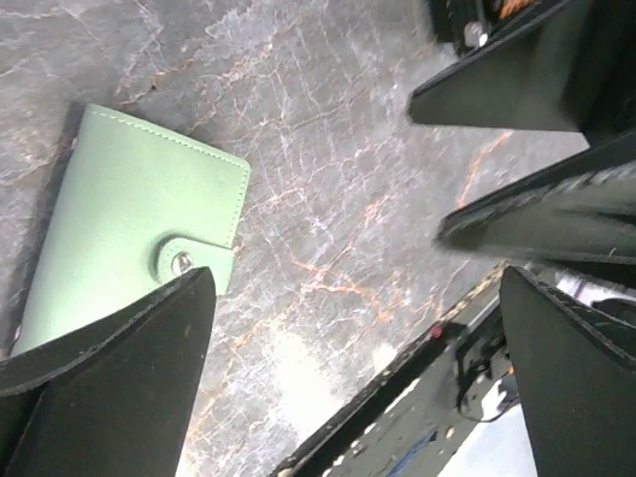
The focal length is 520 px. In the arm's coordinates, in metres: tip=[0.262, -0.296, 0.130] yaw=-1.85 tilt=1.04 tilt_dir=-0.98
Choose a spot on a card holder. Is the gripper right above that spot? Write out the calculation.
Card holder: at (147, 208)
Spot straight below the gripper: (171, 232)
Gap right in the picture ≈ -0.009 m
Gap up in the picture ≈ 0.011 m
Picture right, in the arm's axes = (cos(yaw), sin(yaw)) = (cos(-1.85), sin(-1.85)) = (-0.276, -0.961)
Picture up, in the arm's axes = (-sin(yaw), cos(yaw)) = (0.961, -0.276)
Move = gap right · picture right + gap up · picture up = -0.009 · (-0.276, -0.961) + 0.011 · (0.961, -0.276) = (0.013, 0.006) m
Goal = tip + move = (0.262, -0.296) + (0.013, 0.006) = (0.275, -0.290) m
Length of the move = √(0.013² + 0.006²) = 0.014 m
Lined up (within 0.02 m)? 0.014 < 0.02, so yes
